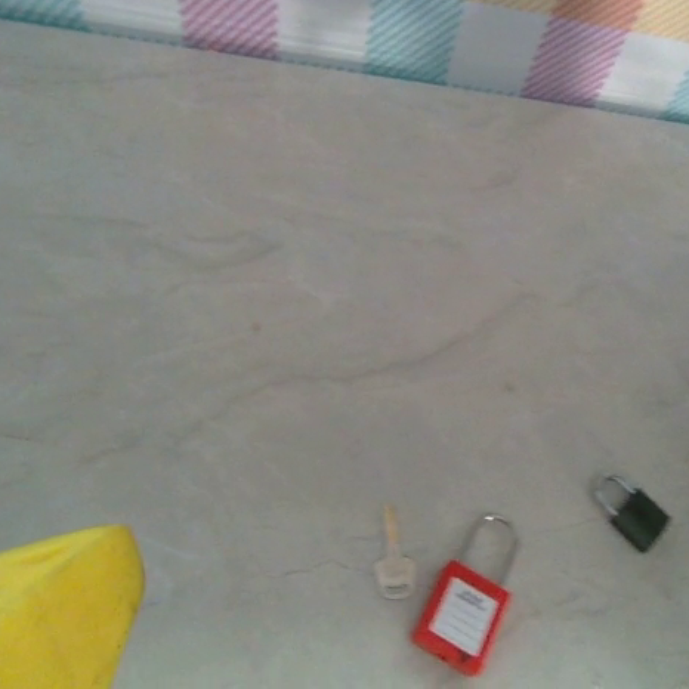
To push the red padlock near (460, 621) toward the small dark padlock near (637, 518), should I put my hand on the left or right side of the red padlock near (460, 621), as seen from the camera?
left
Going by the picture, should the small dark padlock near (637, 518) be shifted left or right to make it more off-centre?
right
